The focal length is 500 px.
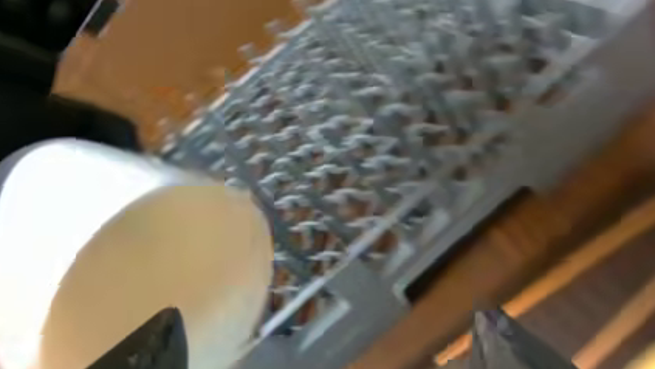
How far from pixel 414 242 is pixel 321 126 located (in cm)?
26.3

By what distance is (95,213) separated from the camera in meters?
0.121

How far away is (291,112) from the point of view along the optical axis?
2.294 feet

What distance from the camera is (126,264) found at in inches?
4.92

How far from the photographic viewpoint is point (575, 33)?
500 millimetres

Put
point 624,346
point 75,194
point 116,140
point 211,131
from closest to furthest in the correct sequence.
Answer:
1. point 75,194
2. point 116,140
3. point 624,346
4. point 211,131

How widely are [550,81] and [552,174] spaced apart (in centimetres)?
9.1

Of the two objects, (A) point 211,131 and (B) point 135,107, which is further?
(B) point 135,107

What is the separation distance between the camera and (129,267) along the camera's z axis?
4.96 inches

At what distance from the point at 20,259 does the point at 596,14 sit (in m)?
0.456

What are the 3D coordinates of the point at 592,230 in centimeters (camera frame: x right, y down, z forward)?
(21.6, 3.7, 41.3)

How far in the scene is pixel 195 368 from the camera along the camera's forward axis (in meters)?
0.144

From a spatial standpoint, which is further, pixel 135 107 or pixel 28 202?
pixel 135 107

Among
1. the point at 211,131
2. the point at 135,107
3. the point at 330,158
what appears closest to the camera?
the point at 330,158

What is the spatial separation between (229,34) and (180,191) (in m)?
0.782

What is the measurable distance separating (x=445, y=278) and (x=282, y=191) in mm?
243

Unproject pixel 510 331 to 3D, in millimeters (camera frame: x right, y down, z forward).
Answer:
(29, 23, 82)

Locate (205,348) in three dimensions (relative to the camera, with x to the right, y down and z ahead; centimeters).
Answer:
(-3.5, 4.7, 14.6)

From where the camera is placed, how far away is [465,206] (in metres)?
0.433

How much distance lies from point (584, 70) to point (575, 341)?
21.5 centimetres

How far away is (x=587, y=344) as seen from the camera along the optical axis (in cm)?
36.8

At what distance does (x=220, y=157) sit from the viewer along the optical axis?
72.5 cm

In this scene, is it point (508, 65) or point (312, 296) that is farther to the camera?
point (508, 65)
